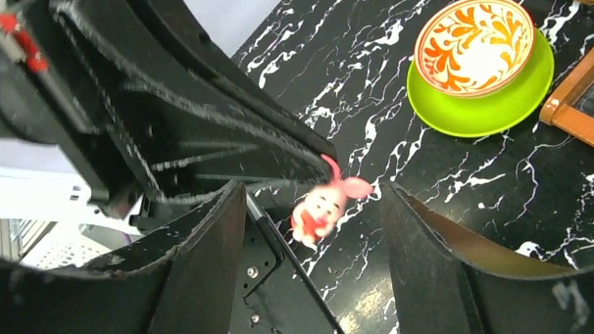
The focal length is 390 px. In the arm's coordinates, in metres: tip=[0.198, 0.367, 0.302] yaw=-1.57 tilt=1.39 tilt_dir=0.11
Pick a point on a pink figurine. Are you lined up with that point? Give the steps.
Pink figurine: pixel (317, 214)
Where the gripper would land if it went straight down: (469, 278)
Gap right in the image ~ -0.019 m
Gap up in the image ~ 0.003 m
Image right, in the arm's axes = (cos(yaw), sin(yaw)) = (cos(-1.57), sin(-1.57)) = (0.001, -1.000)
Image up, in the arm's axes = (-sin(yaw), cos(yaw)) = (1.000, 0.001)
Move = gap right * image right + gap up * image up = -0.019 * (0.001, -1.000) + 0.003 * (1.000, 0.001) = (0.003, 0.019) m
New position = tip + move = (0.198, 0.367) + (0.003, 0.019) = (0.201, 0.386) m
Distance to move = sqrt(0.003**2 + 0.019**2) = 0.019 m
Lined up (within 0.02 m)? 0.019 < 0.02, so yes
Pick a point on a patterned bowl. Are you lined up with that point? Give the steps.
Patterned bowl: pixel (475, 43)
Where the gripper would land if it went straight down: (469, 278)
Gap right in the image ~ 0.058 m
Gap up in the image ~ 0.240 m
Image right, in the arm's axes = (cos(yaw), sin(yaw)) = (cos(-1.57), sin(-1.57)) = (0.001, -1.000)
Image up, in the arm's axes = (-sin(yaw), cos(yaw)) = (1.000, 0.001)
Move = gap right * image right + gap up * image up = 0.058 * (0.001, -1.000) + 0.240 * (1.000, 0.001) = (0.240, -0.058) m
New position = tip + move = (0.198, 0.367) + (0.240, -0.058) = (0.438, 0.309) m
Distance to move = sqrt(0.240**2 + (-0.058)**2) = 0.247 m
Lined up (within 0.02 m)? 0.247 >= 0.02, so no
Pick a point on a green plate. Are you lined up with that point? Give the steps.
Green plate: pixel (486, 116)
Where the gripper would land if it went straight down: (469, 278)
Gap right in the image ~ 0.049 m
Gap up in the image ~ 0.159 m
Image right, in the arm's axes = (cos(yaw), sin(yaw)) = (cos(-1.57), sin(-1.57)) = (0.001, -1.000)
Image up, in the arm's axes = (-sin(yaw), cos(yaw)) = (1.000, 0.001)
Move = gap right * image right + gap up * image up = 0.049 * (0.001, -1.000) + 0.159 * (1.000, 0.001) = (0.159, -0.049) m
New position = tip + move = (0.198, 0.367) + (0.159, -0.049) = (0.357, 0.318) m
Distance to move = sqrt(0.159**2 + (-0.049)**2) = 0.166 m
Lined up (within 0.02 m)? 0.166 >= 0.02, so no
